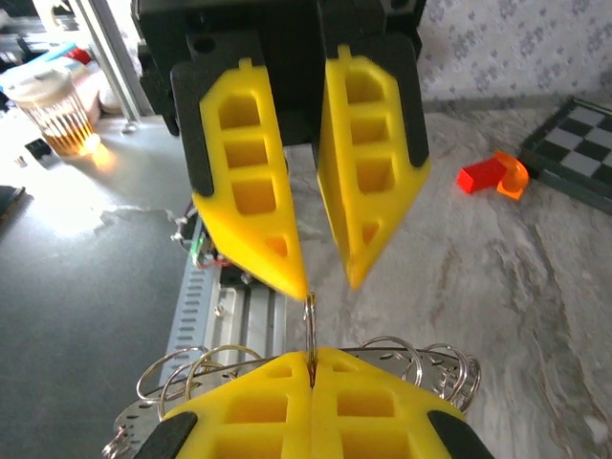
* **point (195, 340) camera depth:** 0.417 m
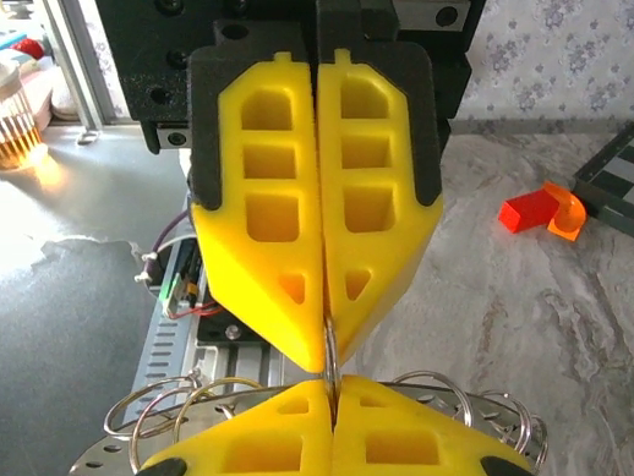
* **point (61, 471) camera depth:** 0.373 m
